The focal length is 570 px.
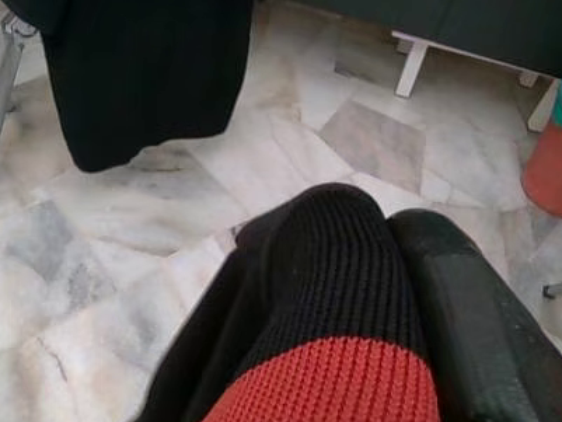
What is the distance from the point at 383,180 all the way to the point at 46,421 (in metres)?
0.838

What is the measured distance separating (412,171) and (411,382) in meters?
1.308

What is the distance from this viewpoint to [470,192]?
1314mm

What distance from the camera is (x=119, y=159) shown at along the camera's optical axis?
3.304 ft

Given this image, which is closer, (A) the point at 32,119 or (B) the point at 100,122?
(B) the point at 100,122

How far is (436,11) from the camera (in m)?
1.285

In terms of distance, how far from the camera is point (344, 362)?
0.061m

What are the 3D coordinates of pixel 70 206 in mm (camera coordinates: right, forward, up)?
(-397, 1076, 7)

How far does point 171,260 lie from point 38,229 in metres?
0.247

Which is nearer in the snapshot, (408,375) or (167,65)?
(408,375)

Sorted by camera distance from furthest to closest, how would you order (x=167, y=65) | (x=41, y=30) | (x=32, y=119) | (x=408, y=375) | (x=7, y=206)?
(x=32, y=119) → (x=7, y=206) → (x=167, y=65) → (x=41, y=30) → (x=408, y=375)

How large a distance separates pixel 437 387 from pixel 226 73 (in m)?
0.986

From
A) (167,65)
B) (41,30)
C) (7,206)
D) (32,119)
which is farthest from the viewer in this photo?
(32,119)

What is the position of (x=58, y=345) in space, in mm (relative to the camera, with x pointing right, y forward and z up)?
(-352, 892, -213)

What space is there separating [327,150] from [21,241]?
68.3 cm

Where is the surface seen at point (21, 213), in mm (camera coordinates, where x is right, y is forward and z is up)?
(-477, 1047, -6)

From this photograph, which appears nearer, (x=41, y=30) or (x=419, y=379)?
(x=419, y=379)

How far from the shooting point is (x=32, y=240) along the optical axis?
3.320 feet

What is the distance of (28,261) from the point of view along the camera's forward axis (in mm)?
983

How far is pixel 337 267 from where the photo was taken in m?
0.072

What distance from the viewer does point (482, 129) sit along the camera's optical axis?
1497 millimetres

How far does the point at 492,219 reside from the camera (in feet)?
4.146

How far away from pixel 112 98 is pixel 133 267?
0.298m
